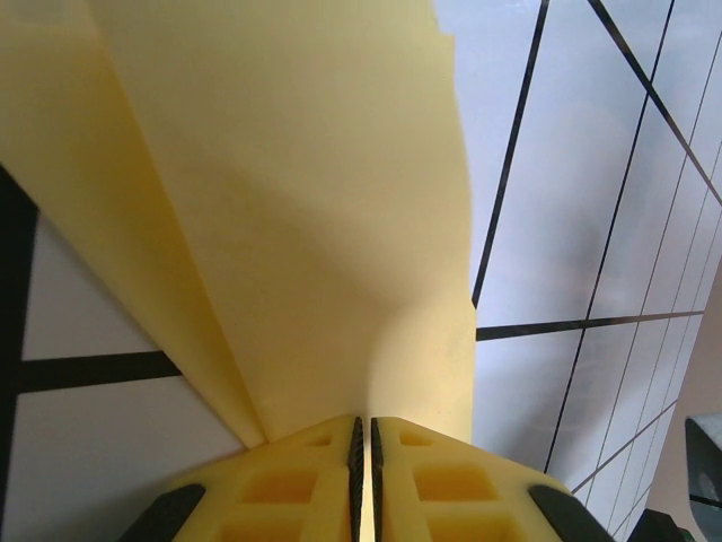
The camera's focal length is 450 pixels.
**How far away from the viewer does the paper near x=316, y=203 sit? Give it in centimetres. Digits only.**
7

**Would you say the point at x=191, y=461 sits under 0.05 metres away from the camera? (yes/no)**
No

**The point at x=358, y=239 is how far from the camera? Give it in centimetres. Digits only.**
8

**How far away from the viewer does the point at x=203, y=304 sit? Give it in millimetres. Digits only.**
65

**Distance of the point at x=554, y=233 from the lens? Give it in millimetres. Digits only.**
147

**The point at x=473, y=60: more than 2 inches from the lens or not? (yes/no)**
Yes

